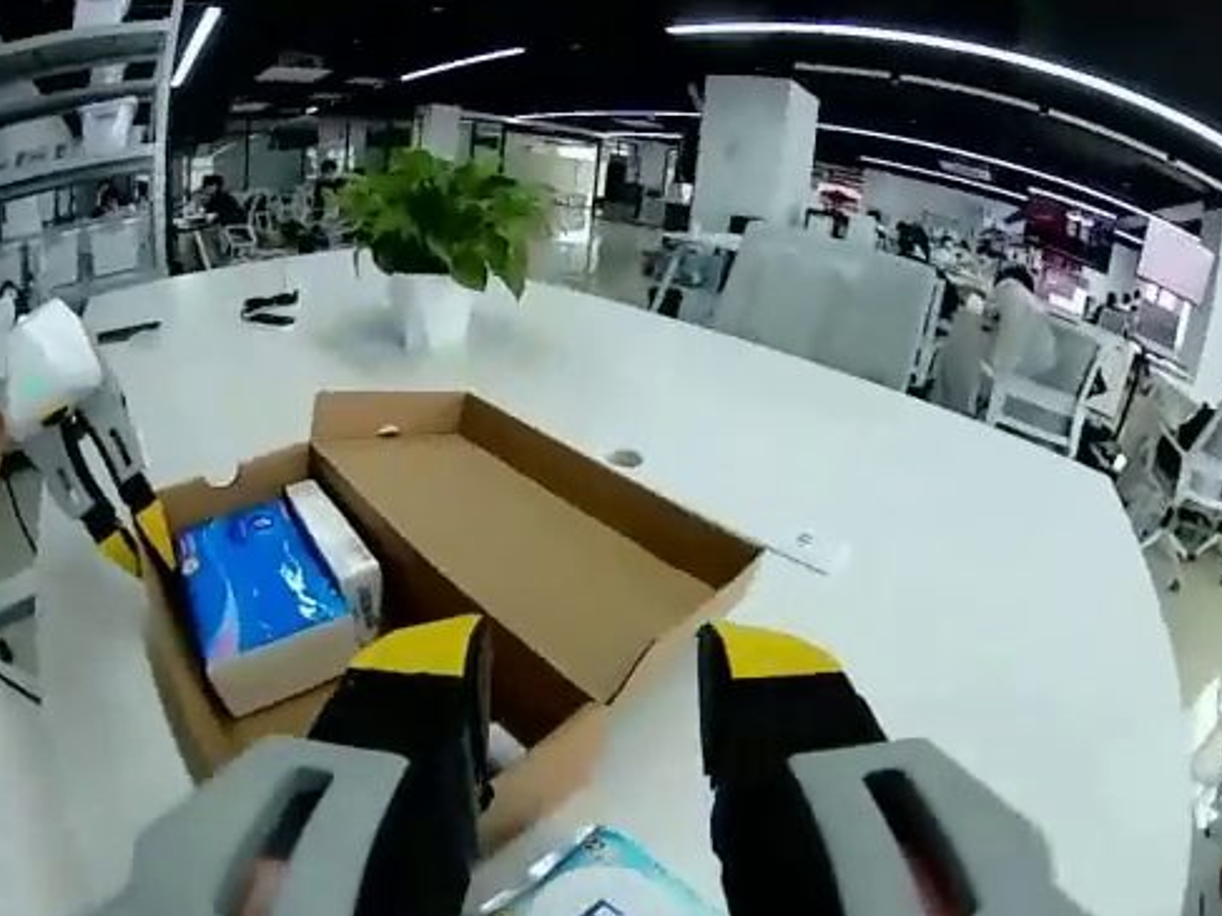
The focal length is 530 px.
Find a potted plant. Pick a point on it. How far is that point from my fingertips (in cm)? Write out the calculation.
Where the fingertips would meet: pixel (622, 602), depth ≈ 12.8 cm
Potted plant: pixel (442, 224), depth ≈ 76.3 cm
Forward = object depth - fingertip depth = 76.3 - 12.8 = 63.5 cm
Right of the fingertips ≈ -21.8 cm
Down from the fingertips ≈ -30.2 cm
Straight-line distance = √(forward² + right² + down²) = √(63.5² + (-21.8)² + (-30.2)²) = 73.6 cm
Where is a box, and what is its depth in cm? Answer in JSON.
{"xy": [269, 613], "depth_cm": 24.4}
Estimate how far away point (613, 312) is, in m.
1.198
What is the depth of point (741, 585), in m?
0.279
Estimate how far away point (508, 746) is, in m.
0.218
